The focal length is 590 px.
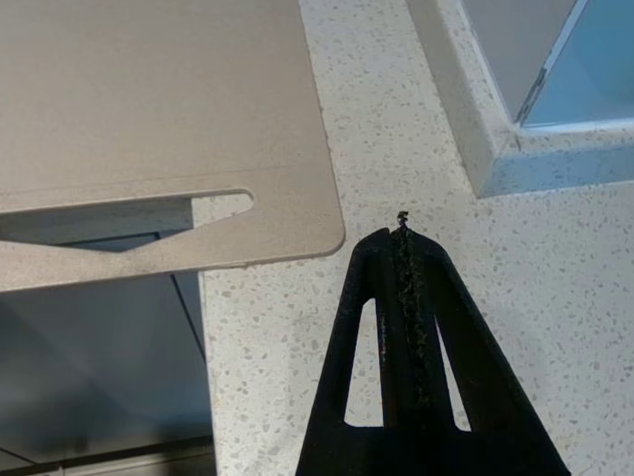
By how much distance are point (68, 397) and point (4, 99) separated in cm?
47.2

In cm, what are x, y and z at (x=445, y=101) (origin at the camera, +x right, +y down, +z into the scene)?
(8.6, -9.0, 39.4)

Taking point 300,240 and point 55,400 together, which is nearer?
point 300,240

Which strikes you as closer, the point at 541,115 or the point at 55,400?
the point at 541,115

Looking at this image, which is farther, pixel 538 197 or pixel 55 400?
pixel 55 400

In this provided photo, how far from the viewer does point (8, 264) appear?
0.325 m

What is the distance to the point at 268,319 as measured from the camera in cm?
32.3

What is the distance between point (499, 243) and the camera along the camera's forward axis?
0.353 metres

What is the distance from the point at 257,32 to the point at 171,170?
116mm

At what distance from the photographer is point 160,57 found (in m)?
0.377

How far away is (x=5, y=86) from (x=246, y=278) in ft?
0.607

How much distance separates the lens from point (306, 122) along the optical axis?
0.376m

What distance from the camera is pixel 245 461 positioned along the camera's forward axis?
28.7 centimetres

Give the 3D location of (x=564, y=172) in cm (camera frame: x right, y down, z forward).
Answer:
(15.5, -4.1, 36.5)

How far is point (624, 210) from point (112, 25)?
0.348 m

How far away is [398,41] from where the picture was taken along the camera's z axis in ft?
1.403

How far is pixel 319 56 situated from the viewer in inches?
16.34

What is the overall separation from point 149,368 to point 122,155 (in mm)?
367

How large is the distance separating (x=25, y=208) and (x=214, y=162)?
0.108 m

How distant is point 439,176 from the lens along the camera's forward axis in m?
0.374

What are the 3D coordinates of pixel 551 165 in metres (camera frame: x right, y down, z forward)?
(0.144, -0.044, 0.358)
